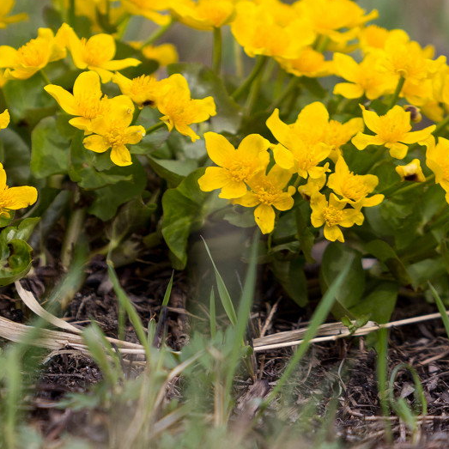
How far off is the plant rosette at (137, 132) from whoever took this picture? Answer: 0.463 meters
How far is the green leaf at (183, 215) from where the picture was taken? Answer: 0.501 meters
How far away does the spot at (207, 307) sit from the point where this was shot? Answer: 0.525 meters
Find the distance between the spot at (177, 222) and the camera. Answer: 0.499 meters
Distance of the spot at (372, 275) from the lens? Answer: 0.523 meters
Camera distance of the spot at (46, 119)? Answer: 0.503 meters
